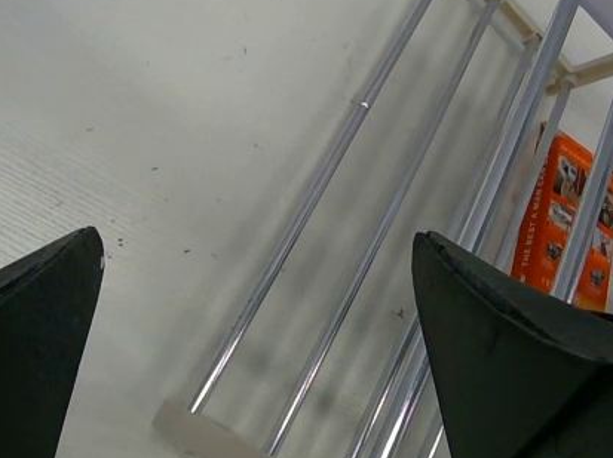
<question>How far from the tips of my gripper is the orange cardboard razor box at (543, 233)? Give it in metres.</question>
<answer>Around 0.427m, I'd say.</answer>
